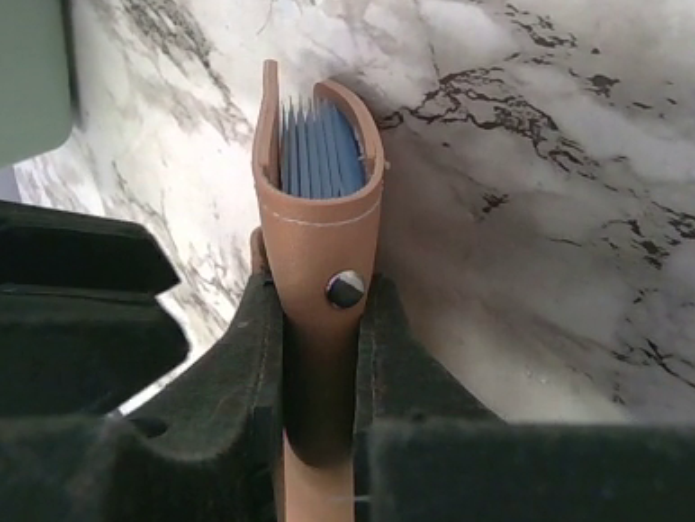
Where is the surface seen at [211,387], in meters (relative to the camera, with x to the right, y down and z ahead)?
(-0.017, 0.016, 0.091)

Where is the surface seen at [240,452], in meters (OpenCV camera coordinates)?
(-0.010, 0.018, 0.067)

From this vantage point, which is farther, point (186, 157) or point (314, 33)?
point (186, 157)

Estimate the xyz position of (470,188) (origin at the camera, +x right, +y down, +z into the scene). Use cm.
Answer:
(2.5, -1.5, 14.5)

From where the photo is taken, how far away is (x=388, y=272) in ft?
0.589

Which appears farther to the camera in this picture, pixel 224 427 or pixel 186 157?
pixel 186 157

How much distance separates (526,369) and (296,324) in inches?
2.21

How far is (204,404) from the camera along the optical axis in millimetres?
85

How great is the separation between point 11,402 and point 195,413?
0.056m

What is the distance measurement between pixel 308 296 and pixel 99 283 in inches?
2.11

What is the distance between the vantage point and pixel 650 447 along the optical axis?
33mm

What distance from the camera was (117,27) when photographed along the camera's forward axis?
274mm

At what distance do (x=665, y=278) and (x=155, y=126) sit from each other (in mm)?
211

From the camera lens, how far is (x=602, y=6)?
106mm

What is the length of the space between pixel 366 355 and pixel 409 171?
2.66 inches

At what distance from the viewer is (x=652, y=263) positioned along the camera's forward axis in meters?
0.116

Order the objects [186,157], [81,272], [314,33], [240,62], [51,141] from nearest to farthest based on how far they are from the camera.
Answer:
[81,272] < [314,33] < [240,62] < [186,157] < [51,141]

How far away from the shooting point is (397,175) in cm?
16.3

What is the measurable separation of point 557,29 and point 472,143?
31 millimetres

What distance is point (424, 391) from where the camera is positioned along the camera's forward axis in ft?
0.287

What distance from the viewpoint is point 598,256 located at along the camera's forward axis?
0.125 meters

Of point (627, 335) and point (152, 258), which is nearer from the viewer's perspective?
point (627, 335)

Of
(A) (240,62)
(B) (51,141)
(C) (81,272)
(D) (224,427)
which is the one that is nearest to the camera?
(D) (224,427)
